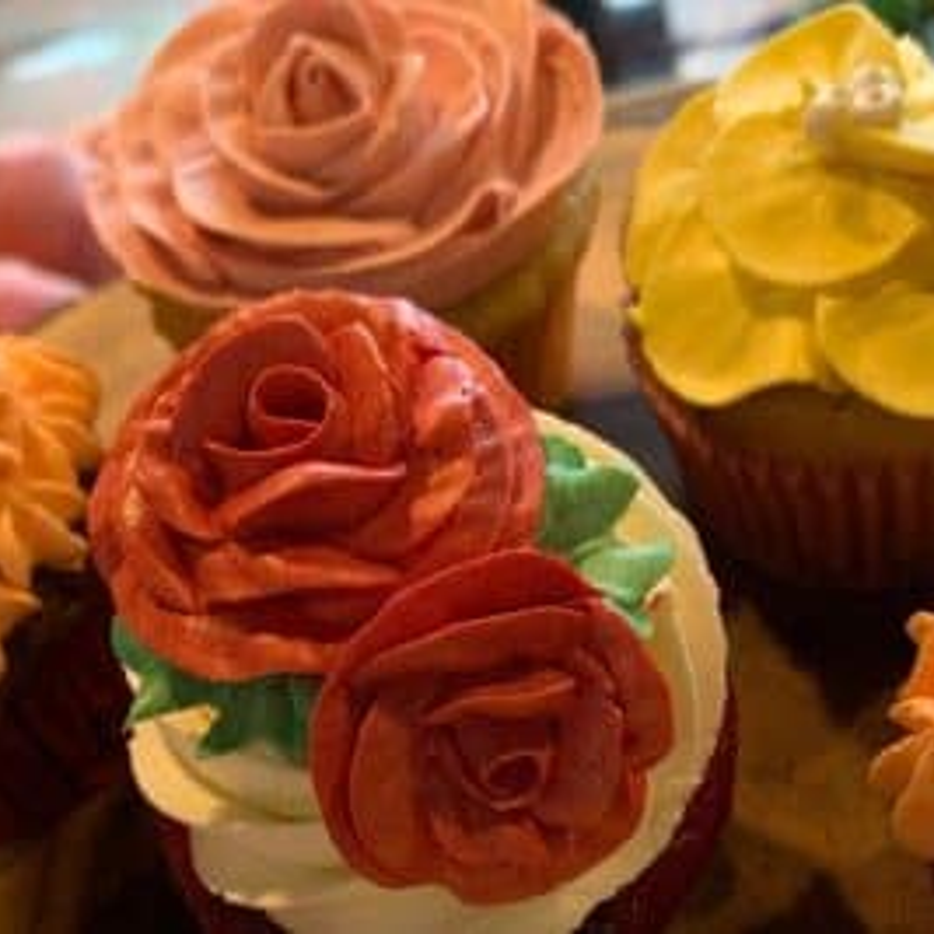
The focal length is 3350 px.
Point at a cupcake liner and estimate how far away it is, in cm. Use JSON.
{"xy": [869, 491], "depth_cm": 49.5}
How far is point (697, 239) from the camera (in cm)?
49.3
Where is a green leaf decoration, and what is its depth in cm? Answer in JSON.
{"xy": [225, 701], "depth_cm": 42.5}
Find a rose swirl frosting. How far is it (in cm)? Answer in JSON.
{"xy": [306, 480], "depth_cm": 40.9}
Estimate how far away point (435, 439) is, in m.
0.418
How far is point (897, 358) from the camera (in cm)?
47.4
